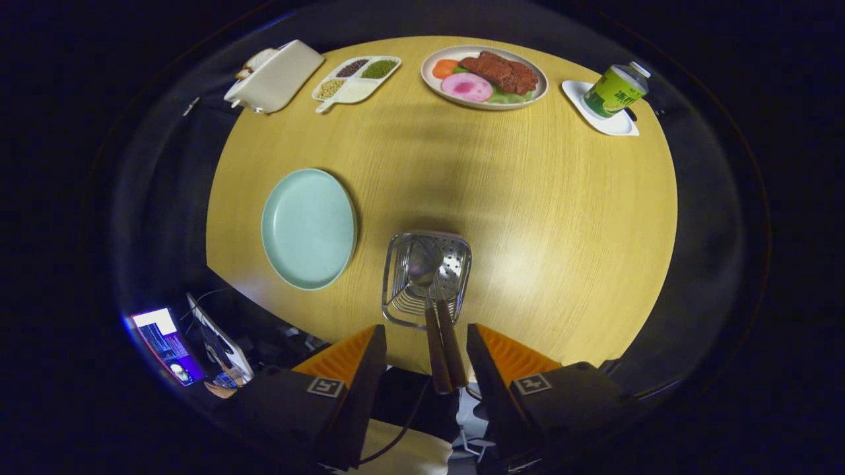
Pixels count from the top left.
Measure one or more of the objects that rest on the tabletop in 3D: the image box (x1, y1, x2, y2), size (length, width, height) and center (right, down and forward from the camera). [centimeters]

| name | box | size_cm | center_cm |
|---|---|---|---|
| light blue plate | [261, 168, 356, 290] | [21.7, 19.8, 2.3] | [-19.4, -1.6, 31.0] |

